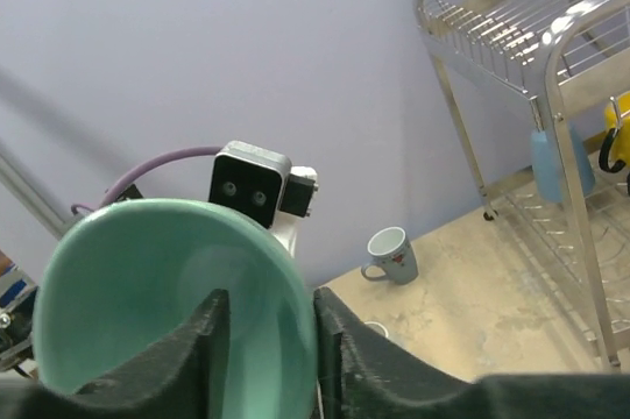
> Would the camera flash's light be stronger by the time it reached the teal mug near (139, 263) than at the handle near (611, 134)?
yes
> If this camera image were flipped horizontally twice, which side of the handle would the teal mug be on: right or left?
left
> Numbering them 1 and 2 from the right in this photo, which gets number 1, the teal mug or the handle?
the handle
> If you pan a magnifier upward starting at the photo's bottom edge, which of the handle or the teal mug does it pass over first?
the teal mug
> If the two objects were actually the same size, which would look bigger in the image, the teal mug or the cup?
the teal mug
